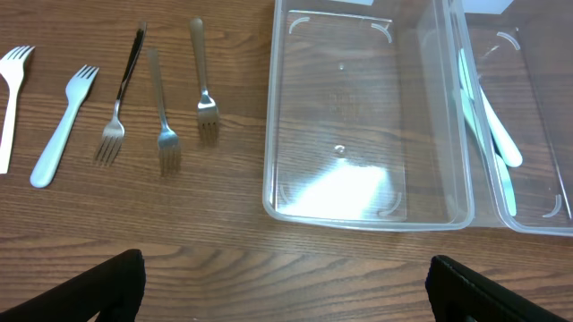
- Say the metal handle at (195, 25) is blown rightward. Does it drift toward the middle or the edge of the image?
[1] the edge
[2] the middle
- [2]
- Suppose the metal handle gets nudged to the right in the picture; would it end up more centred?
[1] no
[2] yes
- [2]
